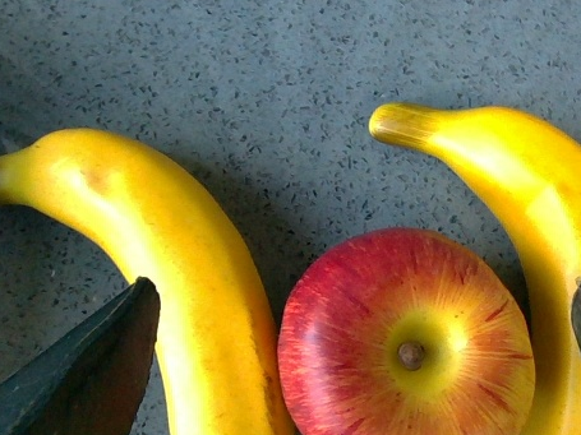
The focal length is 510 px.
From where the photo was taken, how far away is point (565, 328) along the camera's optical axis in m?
0.163

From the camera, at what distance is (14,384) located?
0.238 feet

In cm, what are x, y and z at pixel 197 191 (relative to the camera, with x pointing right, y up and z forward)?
(-3.1, 0.9, 17.1)

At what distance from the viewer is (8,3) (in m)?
0.214

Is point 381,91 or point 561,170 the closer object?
point 561,170

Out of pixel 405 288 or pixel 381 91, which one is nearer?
pixel 405 288

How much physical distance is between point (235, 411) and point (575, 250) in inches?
4.66

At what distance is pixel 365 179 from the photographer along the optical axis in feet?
0.657

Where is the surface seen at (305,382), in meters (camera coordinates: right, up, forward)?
(0.004, -0.042, 0.132)

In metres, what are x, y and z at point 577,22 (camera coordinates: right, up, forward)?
(0.125, 0.085, 0.209)

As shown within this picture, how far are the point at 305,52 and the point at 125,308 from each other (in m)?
0.150

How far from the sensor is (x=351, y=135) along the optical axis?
0.203m

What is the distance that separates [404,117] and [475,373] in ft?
0.323

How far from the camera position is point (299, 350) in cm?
13.5

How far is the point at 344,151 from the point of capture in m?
0.202

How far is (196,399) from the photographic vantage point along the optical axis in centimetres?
15.2

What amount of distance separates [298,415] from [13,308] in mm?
121

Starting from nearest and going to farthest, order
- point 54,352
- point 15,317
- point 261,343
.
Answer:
1. point 54,352
2. point 261,343
3. point 15,317

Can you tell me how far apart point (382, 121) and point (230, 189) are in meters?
0.064

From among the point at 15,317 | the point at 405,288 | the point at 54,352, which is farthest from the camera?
the point at 15,317

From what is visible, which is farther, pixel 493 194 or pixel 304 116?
pixel 304 116

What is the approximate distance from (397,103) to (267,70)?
0.055 m

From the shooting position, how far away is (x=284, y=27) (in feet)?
0.691
